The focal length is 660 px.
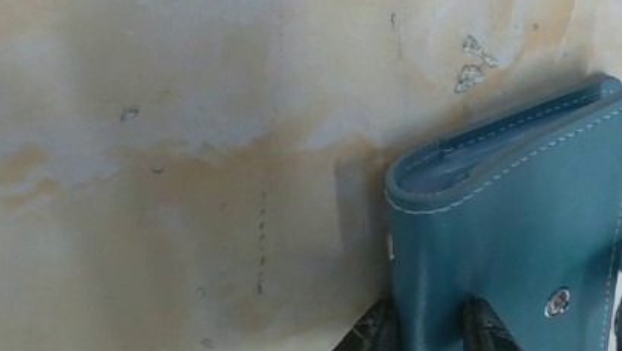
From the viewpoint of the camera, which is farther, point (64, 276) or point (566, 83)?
point (566, 83)

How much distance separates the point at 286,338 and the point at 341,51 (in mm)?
59

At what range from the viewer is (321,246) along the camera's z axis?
13.2 centimetres

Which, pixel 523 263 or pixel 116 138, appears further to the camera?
pixel 523 263

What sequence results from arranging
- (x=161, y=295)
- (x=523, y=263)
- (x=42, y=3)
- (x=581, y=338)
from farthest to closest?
1. (x=581, y=338)
2. (x=523, y=263)
3. (x=161, y=295)
4. (x=42, y=3)

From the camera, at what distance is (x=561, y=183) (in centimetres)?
14.1

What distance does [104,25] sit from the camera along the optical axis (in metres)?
0.097

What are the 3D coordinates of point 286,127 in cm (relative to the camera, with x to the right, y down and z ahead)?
(-0.4, -0.8, 11.8)

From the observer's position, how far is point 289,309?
0.441ft

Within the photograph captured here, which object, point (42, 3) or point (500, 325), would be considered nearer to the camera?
point (42, 3)

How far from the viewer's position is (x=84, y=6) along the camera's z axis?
95 mm

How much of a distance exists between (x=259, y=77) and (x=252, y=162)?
0.049 ft

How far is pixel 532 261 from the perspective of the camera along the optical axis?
14.6 cm

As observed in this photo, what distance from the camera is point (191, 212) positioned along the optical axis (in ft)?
0.377

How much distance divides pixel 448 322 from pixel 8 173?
0.086 m

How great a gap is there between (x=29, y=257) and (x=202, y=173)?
0.028m

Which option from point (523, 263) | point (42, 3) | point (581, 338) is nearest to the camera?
point (42, 3)

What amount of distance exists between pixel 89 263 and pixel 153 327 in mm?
18

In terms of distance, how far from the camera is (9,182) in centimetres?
9.9

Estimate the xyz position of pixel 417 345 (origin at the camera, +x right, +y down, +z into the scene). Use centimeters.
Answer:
(2.3, 3.6, 13.7)

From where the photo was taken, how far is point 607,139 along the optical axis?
0.144m

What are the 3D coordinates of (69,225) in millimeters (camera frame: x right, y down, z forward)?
(-35, 8, 105)

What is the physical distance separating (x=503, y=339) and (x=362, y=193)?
4.0 cm
